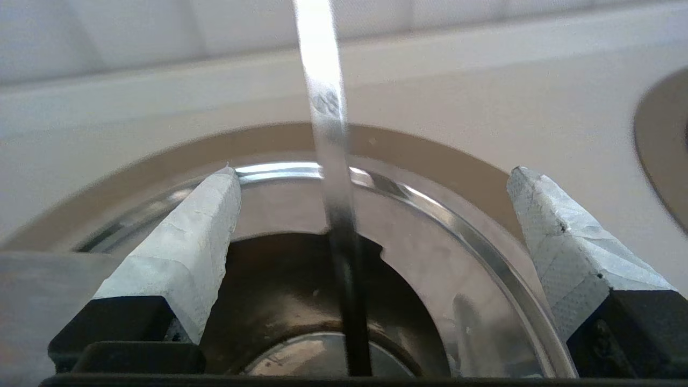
Question: I need the actual distance from the surface at (x=401, y=205) to the stainless lid located at (x=429, y=253), not the on-screen one.
Options: 10 mm | 18 mm | 34 mm
Answer: 34 mm

Question: Find the distance between the stainless lid located at (x=429, y=253) and the camera.
Options: 111 mm | 176 mm
Answer: 176 mm

Question: Which one is more distant from the lens: the surface at (x=401, y=205) or the surface at (x=42, y=30)?
Options: the surface at (x=401, y=205) | the surface at (x=42, y=30)
Answer: the surface at (x=42, y=30)

Question: How far away from the viewer does the surface at (x=181, y=94) sit?
Options: 262 mm | 402 mm | 617 mm
Answer: 262 mm

Question: The surface at (x=10, y=165) is how far from the camera?
Options: 242 mm | 118 mm
Answer: 242 mm

